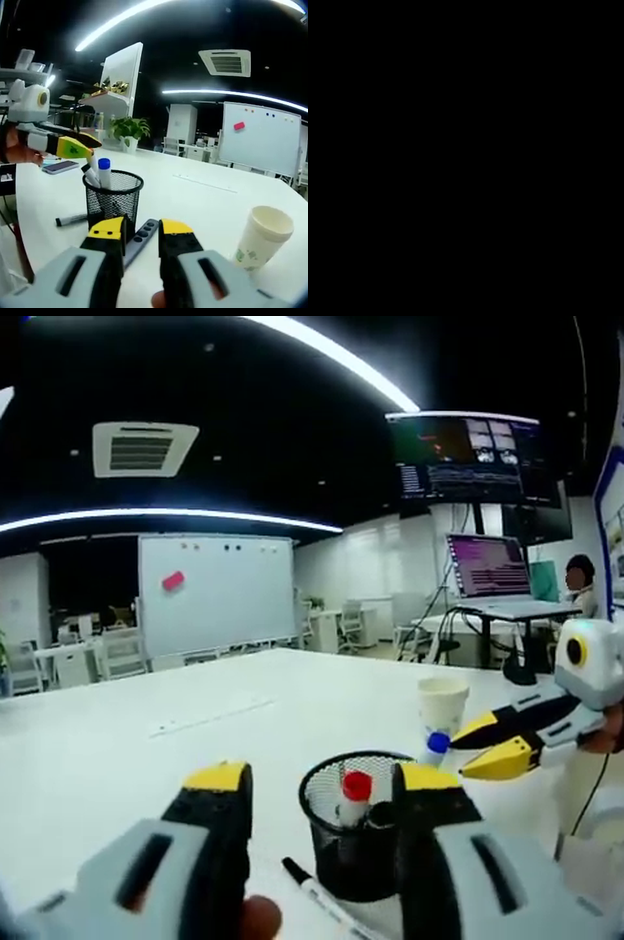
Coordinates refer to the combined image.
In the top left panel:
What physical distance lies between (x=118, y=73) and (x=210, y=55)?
1.66 metres

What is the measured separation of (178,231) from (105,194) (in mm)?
96

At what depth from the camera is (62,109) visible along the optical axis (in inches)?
208.95

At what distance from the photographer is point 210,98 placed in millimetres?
4850

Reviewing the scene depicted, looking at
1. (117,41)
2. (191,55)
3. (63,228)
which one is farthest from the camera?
(191,55)

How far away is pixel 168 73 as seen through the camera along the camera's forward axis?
3159 mm

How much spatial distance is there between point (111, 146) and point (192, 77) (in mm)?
3179

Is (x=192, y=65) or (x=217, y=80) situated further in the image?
(x=217, y=80)

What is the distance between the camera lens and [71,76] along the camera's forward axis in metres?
3.17

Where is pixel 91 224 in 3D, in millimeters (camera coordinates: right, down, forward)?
(-91, 105, 165)

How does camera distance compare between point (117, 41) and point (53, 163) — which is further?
point (117, 41)

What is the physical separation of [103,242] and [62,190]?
30.6 cm

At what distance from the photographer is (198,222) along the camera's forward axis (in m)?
0.26

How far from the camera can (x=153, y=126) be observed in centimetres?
579.3

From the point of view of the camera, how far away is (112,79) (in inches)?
60.52

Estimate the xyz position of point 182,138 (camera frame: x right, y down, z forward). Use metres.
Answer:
(1.255, -0.686, 5.813)

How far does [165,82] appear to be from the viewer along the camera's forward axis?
3.75 meters

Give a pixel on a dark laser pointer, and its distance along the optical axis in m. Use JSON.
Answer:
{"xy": [140, 239], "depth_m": 0.177}
